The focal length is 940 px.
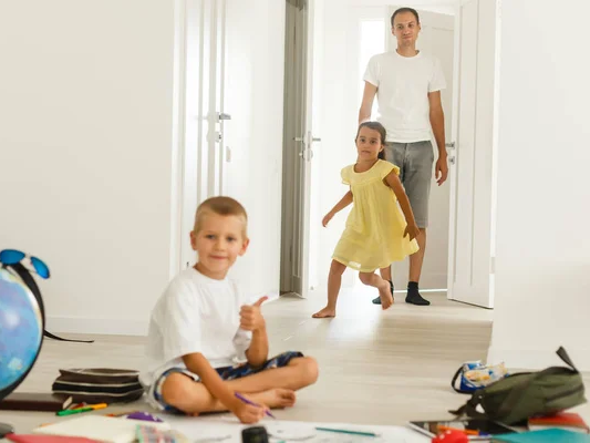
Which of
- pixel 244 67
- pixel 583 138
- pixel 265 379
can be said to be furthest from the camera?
pixel 244 67

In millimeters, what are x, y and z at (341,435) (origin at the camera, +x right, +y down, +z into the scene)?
(114, 526, 2298)

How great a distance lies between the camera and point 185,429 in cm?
239

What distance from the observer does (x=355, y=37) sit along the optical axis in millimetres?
8381

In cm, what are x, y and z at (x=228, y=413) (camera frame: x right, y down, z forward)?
(-19, 54, 261)

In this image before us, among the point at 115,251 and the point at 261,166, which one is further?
the point at 261,166

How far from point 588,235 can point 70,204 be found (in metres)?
2.33

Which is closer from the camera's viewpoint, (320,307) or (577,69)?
(577,69)

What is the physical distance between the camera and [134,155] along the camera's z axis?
4368 mm

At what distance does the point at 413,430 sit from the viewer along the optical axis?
240cm

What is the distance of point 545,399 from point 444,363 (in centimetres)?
120

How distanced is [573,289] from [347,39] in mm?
5111

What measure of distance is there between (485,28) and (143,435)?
16.3ft

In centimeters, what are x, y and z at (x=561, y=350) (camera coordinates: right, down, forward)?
(72, 35, 252)

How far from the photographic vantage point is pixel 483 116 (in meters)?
6.40

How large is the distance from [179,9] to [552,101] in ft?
5.95

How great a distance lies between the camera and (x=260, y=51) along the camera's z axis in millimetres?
6119

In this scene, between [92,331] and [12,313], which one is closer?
[12,313]

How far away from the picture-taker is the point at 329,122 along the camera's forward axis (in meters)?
8.30

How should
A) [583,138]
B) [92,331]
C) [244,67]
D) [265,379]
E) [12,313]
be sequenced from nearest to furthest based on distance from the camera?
[12,313], [265,379], [583,138], [92,331], [244,67]

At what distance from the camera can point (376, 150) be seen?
545cm

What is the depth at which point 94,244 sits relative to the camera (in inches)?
173

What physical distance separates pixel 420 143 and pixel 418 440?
4.18 m
